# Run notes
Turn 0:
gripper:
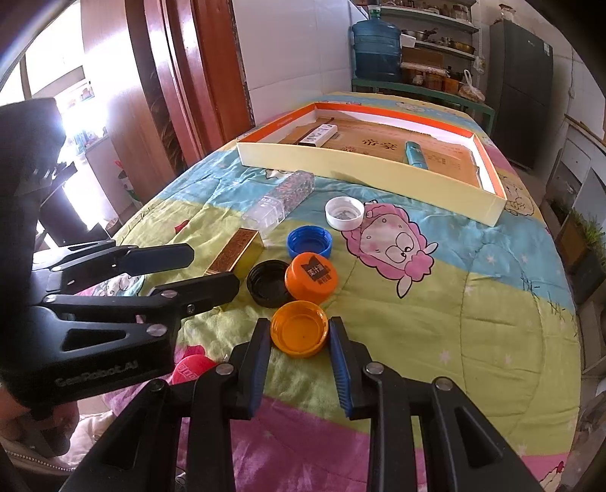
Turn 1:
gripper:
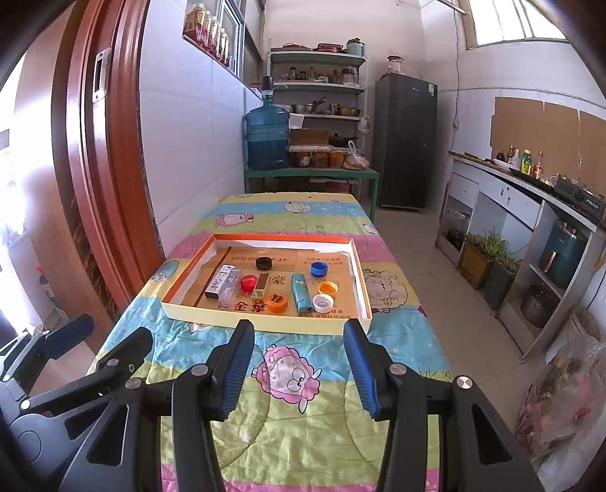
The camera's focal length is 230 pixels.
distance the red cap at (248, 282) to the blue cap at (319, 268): 13.0 cm
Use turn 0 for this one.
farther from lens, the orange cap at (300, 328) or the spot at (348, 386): the orange cap at (300, 328)
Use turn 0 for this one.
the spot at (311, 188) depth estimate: 21.0 cm
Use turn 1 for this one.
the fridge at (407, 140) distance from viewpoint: 191.0 cm
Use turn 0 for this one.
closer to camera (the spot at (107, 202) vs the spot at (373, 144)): the spot at (373, 144)
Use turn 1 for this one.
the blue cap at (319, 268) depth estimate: 41.9 cm
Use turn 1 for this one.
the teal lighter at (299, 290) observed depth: 35.4 cm
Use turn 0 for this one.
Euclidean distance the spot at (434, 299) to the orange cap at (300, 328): 8.7 cm
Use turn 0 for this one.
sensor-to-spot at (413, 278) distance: 14.2 cm
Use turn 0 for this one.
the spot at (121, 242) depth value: 20.5 cm
